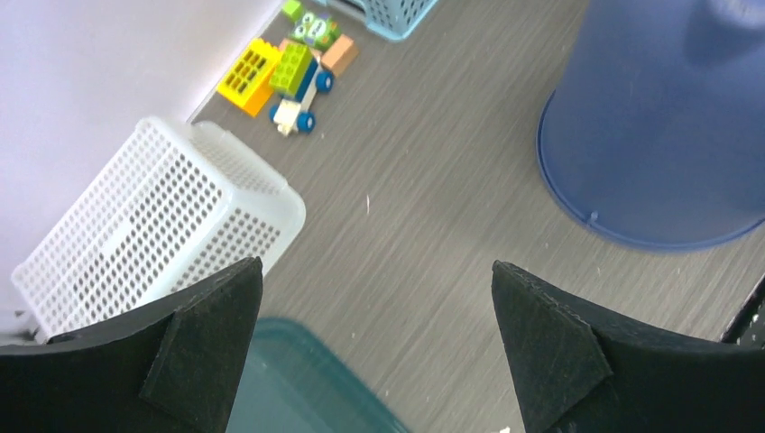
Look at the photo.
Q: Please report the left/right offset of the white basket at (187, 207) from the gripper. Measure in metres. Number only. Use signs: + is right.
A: -0.218
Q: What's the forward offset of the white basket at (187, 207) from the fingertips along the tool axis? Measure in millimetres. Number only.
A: 210
